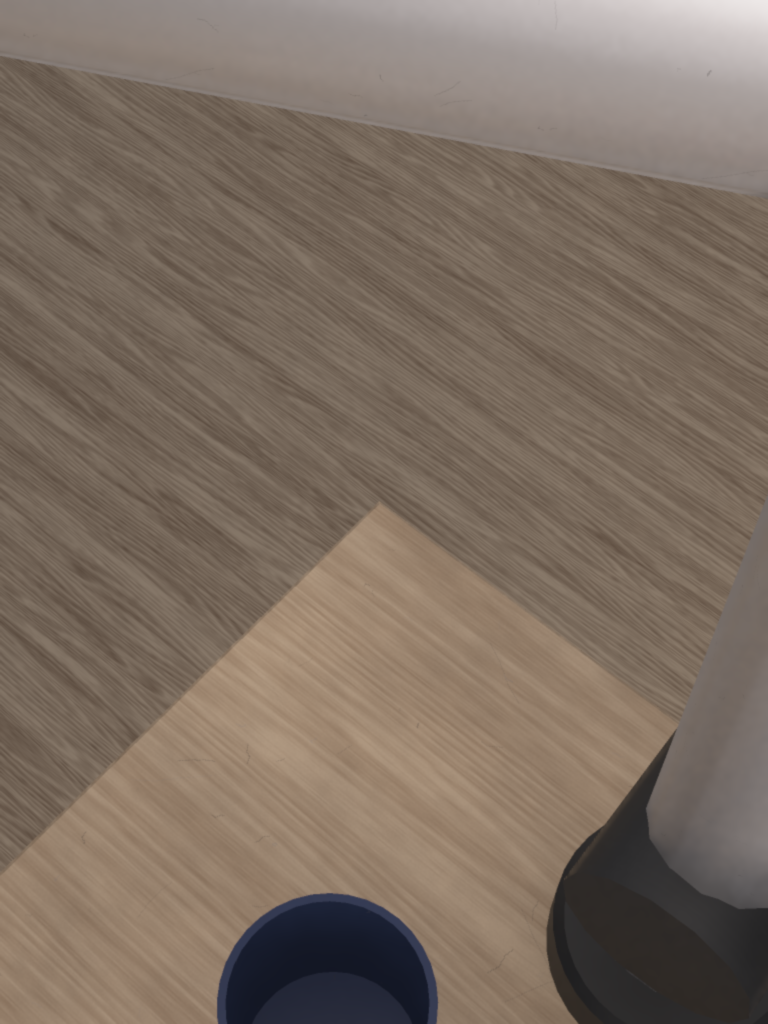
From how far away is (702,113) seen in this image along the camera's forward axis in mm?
256

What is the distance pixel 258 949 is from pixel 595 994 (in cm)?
13.4

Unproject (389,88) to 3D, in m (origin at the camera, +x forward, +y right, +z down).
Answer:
(0.278, 0.001, -0.074)

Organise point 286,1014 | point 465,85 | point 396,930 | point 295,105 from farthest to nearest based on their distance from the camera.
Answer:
point 286,1014 → point 396,930 → point 295,105 → point 465,85

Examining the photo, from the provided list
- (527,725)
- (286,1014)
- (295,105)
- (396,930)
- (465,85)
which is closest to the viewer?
(465,85)

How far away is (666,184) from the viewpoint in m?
2.077

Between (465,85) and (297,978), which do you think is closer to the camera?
(465,85)

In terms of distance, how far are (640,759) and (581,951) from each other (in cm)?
10.7

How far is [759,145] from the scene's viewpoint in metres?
0.256

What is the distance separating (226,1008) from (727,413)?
1443 millimetres

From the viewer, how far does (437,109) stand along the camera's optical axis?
0.914 ft

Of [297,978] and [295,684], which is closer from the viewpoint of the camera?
[297,978]

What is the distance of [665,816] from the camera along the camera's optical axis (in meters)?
0.508

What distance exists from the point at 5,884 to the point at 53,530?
1.153 metres

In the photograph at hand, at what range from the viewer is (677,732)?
48.7cm

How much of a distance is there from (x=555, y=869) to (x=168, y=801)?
0.168m

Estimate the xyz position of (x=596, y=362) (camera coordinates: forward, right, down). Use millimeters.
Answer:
(1925, 256, -180)

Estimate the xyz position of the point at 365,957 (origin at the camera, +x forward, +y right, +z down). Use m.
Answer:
(0.620, -0.007, 0.173)

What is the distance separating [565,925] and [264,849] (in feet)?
0.438

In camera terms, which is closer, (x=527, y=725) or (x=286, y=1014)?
(x=286, y=1014)

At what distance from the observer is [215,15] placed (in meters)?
0.281

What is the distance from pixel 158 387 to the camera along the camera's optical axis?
189.8 centimetres

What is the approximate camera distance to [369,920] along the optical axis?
0.577m
